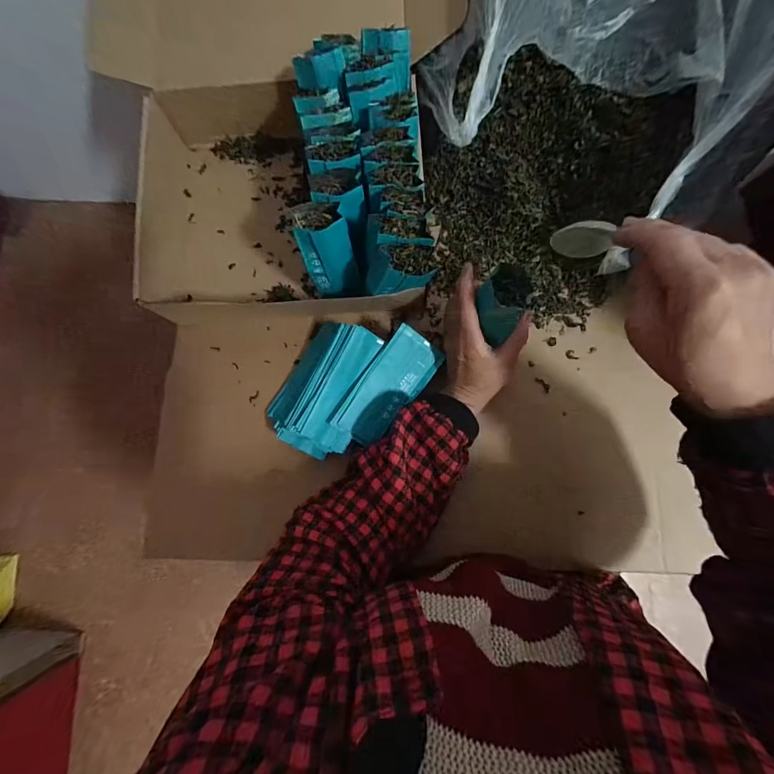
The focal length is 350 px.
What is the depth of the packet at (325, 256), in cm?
38.5
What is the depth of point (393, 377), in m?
0.402
